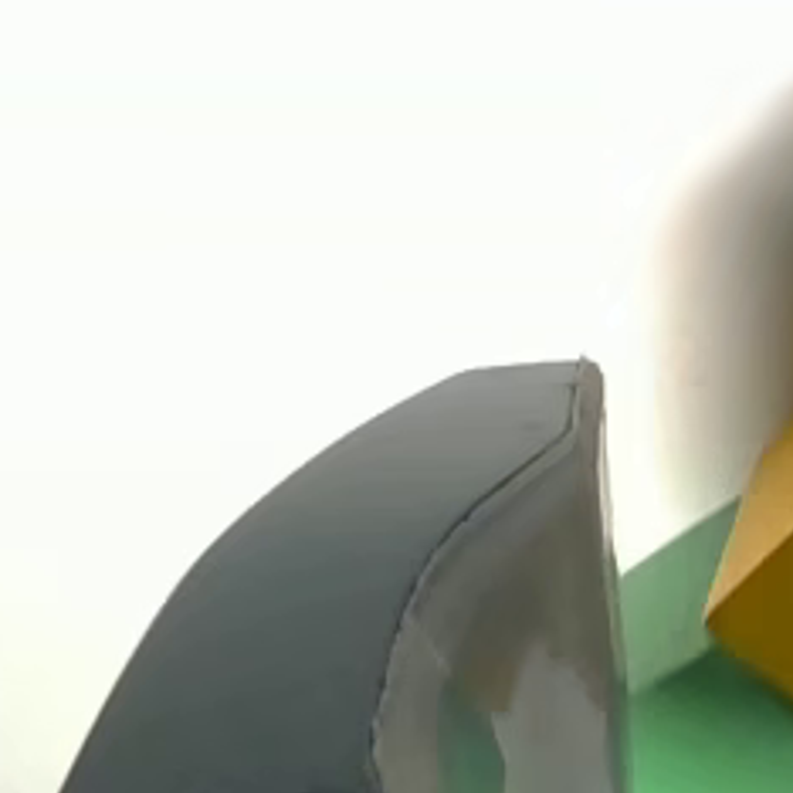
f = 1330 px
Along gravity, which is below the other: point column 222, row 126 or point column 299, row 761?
point column 222, row 126
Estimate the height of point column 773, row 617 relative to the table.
4.0 cm
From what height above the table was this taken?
16.7 cm
